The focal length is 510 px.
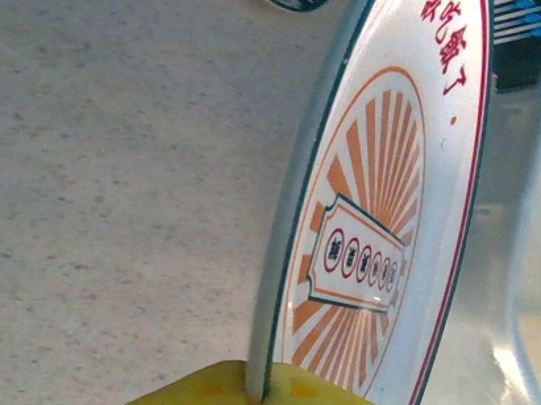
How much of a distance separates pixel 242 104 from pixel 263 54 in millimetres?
48

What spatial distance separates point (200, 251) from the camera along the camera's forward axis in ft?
1.111

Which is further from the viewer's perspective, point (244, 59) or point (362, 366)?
point (244, 59)

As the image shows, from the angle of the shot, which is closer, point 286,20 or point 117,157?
point 117,157

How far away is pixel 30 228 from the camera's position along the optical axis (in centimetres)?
25.0

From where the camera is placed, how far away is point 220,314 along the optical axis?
352mm

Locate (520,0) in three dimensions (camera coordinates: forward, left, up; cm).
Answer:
(62.9, -30.1, 24.4)

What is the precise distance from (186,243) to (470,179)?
7.21 inches

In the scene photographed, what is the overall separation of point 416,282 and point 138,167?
0.576ft

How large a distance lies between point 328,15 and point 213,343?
0.976 feet

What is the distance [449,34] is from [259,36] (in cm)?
24.8

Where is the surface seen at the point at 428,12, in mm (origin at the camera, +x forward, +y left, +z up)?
(140, -43, 51)

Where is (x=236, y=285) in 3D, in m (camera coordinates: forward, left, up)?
(0.364, 0.025, -0.059)

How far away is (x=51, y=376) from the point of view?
25.8 cm

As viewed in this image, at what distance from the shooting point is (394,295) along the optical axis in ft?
0.600

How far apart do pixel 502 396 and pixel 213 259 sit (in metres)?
0.198

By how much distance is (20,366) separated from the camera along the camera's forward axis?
245mm

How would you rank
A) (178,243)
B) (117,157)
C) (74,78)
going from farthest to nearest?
(178,243) → (117,157) → (74,78)

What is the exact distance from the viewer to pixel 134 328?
29.8 cm

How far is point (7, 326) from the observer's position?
24.0 cm

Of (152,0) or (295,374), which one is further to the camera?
(152,0)

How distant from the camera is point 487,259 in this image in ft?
0.902

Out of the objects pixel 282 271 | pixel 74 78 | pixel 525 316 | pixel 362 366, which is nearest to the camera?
pixel 282 271
